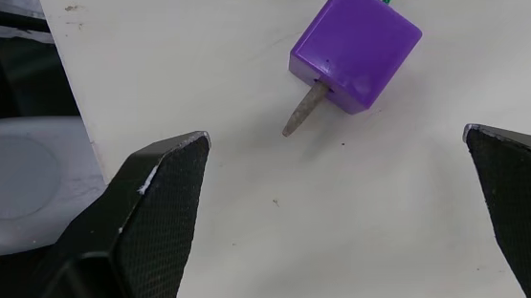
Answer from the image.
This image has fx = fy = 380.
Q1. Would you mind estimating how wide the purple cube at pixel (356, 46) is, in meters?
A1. Approx. 0.029 m

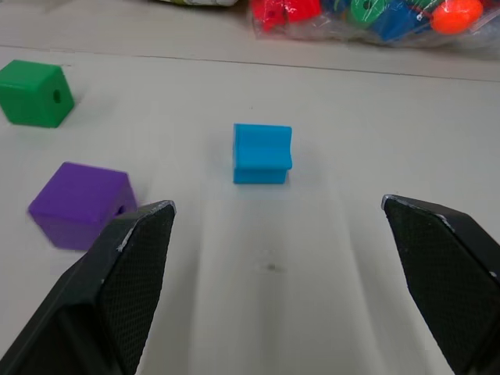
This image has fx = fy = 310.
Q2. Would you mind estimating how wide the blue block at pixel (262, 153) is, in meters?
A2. Approx. 0.029 m

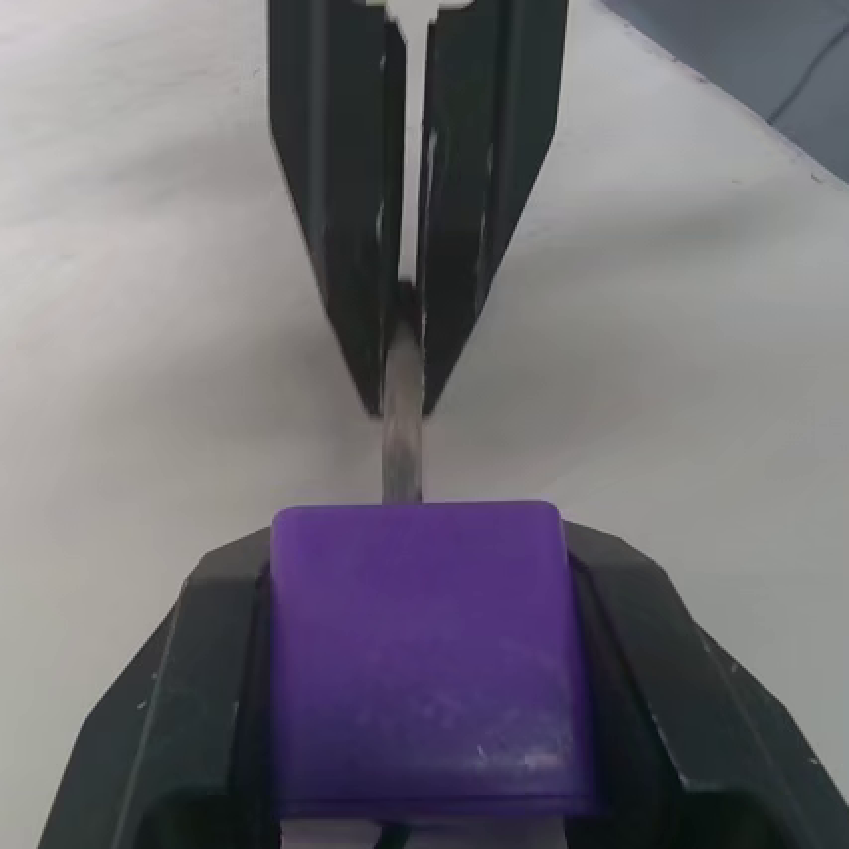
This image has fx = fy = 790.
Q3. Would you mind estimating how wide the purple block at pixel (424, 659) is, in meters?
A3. Approx. 0.028 m

